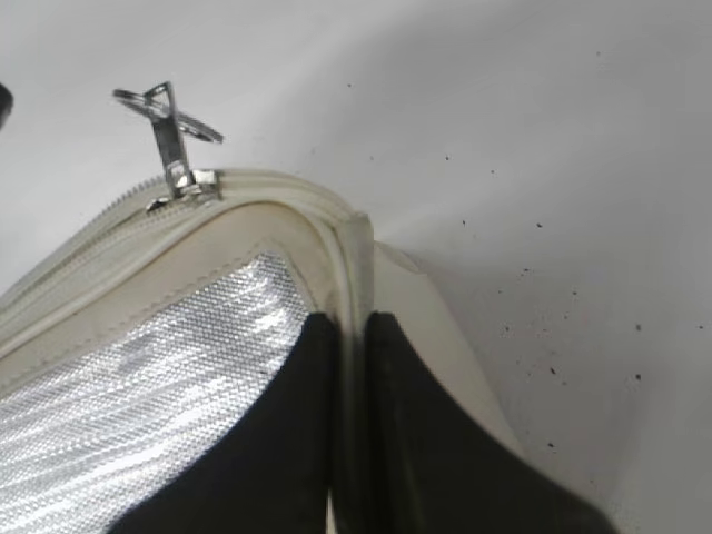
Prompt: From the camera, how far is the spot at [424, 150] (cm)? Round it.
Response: 22cm, roughly.

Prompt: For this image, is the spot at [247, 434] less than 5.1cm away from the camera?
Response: No.

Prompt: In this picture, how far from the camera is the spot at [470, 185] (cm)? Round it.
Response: 22cm from the camera.

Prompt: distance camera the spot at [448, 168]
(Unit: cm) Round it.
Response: Close to 22cm.

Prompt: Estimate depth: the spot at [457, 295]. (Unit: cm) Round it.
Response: Its depth is about 21cm.

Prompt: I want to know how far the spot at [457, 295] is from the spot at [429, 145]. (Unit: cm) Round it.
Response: roughly 6cm

